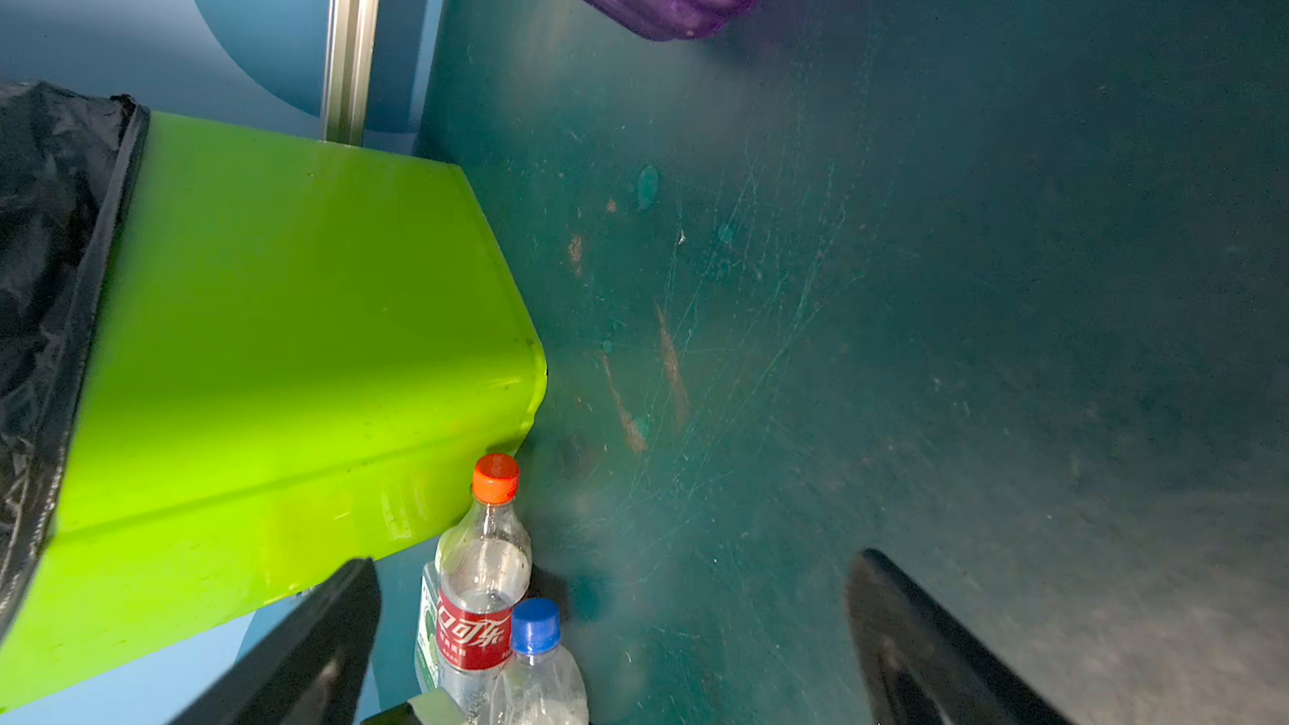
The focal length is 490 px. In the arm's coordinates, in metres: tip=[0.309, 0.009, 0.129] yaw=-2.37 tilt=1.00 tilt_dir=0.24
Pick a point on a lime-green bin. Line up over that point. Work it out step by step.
Lime-green bin: pixel (317, 358)
Where the gripper would land: (874, 450)
Error right in the picture ≈ -0.212 m
Error up in the picture ≈ 0.018 m
Picture right, in the arm's axes = (cos(yaw), sin(yaw)) = (cos(-2.37), sin(-2.37)) = (-0.717, -0.697)
Picture up, in the arm's axes = (-sin(yaw), cos(yaw)) = (0.697, -0.717)
Move = error right × picture right + error up × picture up = -0.212 × (-0.717, -0.697) + 0.018 × (0.697, -0.717) = (0.165, 0.135) m
New position = tip + move = (0.309, 0.009) + (0.165, 0.135) = (0.474, 0.144) m
Distance to move = √(0.165² + 0.135²) = 0.213 m
Already lined up (within 0.02 m)? 0.213 ≥ 0.02, so no
